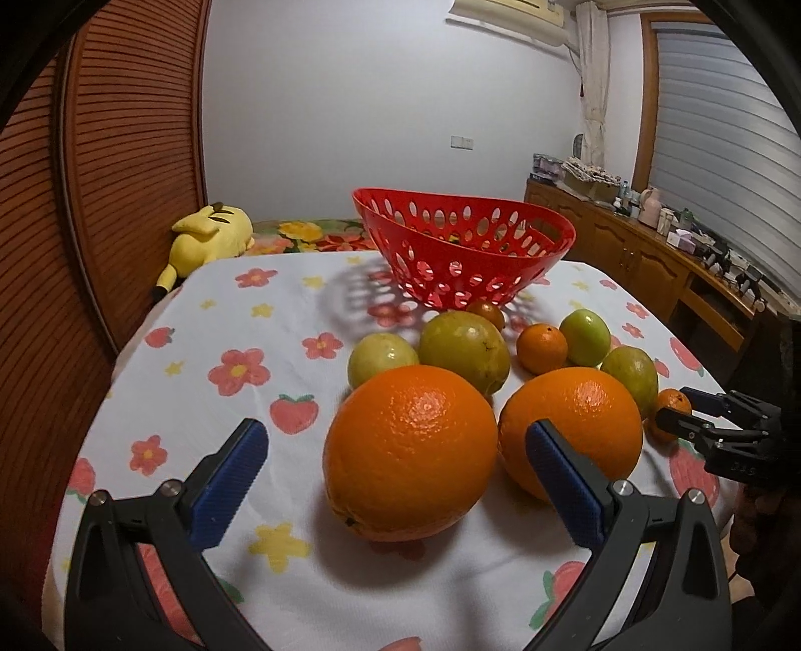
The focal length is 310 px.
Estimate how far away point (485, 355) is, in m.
0.19
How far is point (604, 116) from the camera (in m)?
1.44
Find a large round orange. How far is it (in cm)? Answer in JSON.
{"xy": [410, 448], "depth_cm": 10.5}
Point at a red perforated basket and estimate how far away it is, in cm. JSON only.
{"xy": [510, 243], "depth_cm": 37.9}
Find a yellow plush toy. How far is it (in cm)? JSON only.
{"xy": [218, 231], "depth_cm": 83.7}
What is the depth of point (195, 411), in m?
0.18
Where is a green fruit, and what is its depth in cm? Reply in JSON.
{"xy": [460, 342], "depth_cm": 19.2}
